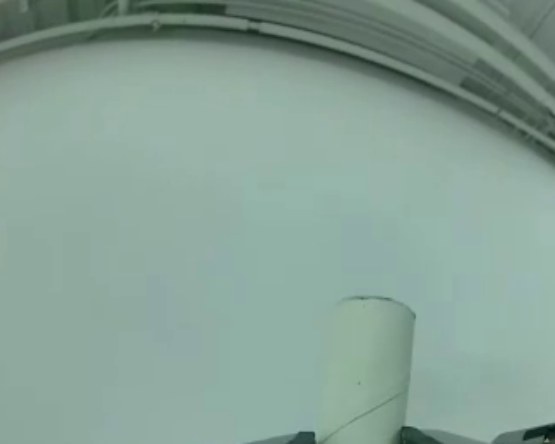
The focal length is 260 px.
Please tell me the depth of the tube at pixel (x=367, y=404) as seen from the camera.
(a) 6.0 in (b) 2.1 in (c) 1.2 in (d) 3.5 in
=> d
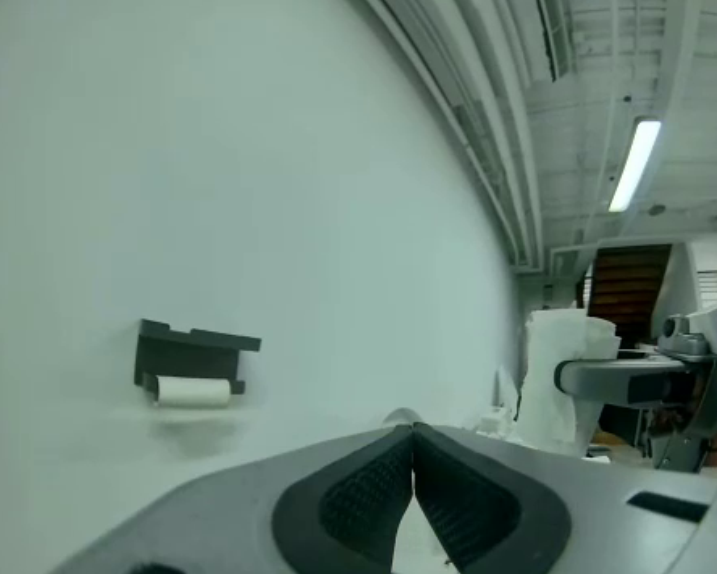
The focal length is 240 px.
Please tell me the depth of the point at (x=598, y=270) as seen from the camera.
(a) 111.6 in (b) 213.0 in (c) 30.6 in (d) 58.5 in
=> a
